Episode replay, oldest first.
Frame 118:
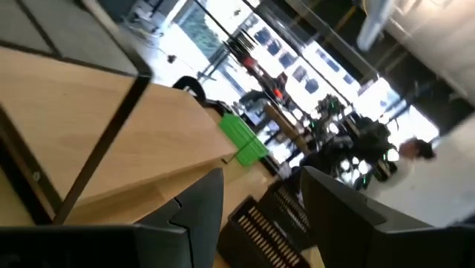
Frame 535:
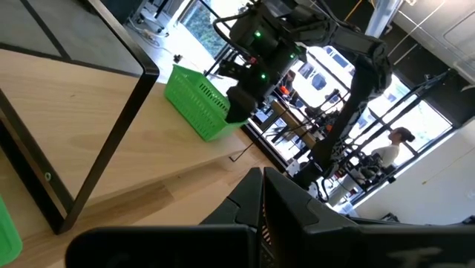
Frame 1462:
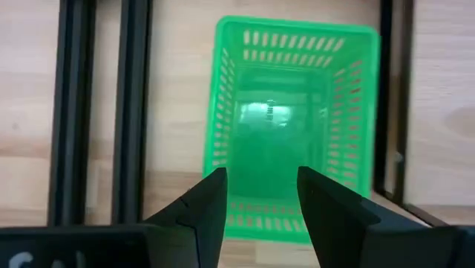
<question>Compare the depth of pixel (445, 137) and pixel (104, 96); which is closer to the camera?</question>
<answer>Pixel (445, 137)</answer>
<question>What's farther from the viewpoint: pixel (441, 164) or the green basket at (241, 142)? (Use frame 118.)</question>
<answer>Pixel (441, 164)</answer>
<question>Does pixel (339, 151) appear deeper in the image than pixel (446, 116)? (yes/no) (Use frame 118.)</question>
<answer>No</answer>
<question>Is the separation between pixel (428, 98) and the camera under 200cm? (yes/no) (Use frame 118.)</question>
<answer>No</answer>
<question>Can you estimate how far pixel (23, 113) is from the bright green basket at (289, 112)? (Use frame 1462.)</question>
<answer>26cm</answer>
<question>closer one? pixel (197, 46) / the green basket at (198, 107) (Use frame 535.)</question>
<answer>The green basket at (198, 107)</answer>
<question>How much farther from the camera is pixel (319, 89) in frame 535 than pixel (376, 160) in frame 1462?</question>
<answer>308cm</answer>
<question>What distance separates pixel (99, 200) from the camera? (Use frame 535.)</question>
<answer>22cm</answer>
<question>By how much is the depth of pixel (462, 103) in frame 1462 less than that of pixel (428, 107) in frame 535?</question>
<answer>308cm</answer>
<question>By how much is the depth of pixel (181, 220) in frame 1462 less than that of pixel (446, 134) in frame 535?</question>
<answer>314cm</answer>
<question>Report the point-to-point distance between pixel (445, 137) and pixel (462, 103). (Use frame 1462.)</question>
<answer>3cm</answer>
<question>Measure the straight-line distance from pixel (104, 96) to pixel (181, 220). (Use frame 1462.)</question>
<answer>21cm</answer>
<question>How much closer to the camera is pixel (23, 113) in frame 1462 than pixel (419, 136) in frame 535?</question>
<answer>308cm</answer>
